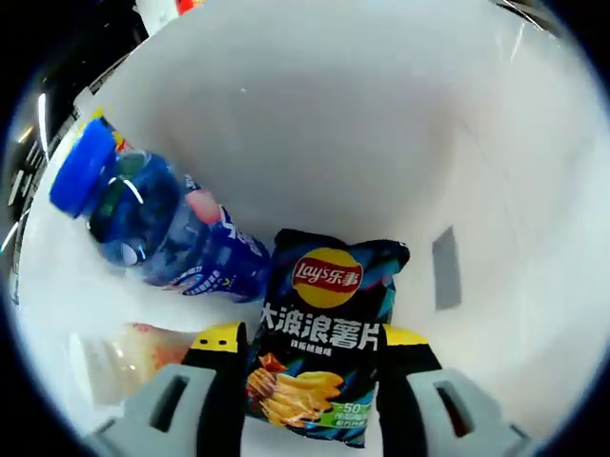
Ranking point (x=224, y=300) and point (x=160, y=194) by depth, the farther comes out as point (x=224, y=300).
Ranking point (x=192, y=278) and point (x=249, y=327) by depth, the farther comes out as point (x=249, y=327).
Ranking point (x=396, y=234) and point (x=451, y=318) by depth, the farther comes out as point (x=396, y=234).
